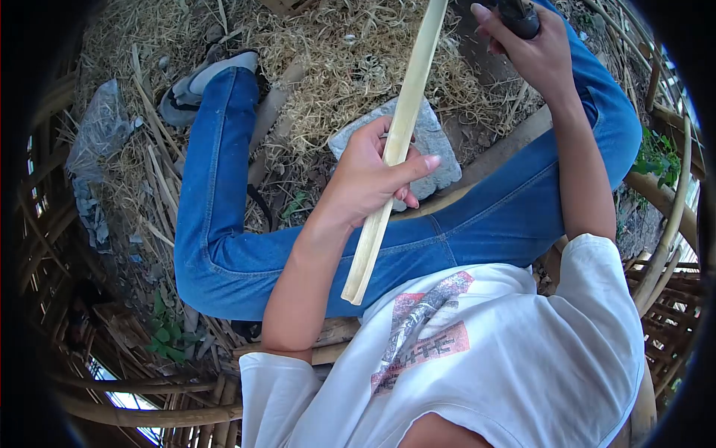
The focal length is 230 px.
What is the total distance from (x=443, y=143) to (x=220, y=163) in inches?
14.94

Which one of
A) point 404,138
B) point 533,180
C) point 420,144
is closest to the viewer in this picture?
point 404,138

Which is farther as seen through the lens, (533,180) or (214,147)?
(214,147)

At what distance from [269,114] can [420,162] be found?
354mm

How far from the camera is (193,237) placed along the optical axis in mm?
271

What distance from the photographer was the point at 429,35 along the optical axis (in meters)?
0.204

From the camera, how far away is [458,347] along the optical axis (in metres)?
0.180

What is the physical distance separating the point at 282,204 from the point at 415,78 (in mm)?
437

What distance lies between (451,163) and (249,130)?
1.252 ft

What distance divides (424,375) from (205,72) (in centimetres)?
59.4

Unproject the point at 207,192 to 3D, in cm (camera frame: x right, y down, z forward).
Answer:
(-23.5, -5.8, 28.3)

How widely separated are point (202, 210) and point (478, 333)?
0.386 metres

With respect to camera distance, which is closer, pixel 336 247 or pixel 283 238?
pixel 336 247

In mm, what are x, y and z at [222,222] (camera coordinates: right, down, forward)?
(-217, -13, 304)

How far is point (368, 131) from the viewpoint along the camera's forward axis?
0.712 feet

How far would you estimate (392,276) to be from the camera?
34.2 centimetres

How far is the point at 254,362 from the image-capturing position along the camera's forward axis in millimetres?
221

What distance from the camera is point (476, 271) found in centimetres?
28.2

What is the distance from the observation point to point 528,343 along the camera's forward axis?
0.146m

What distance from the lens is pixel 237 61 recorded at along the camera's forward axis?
0.303 metres

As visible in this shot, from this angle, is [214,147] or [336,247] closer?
[336,247]

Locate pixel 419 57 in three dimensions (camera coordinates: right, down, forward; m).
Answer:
(0.067, -0.209, 0.211)

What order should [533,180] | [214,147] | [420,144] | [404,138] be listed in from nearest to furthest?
[404,138] < [533,180] < [214,147] < [420,144]
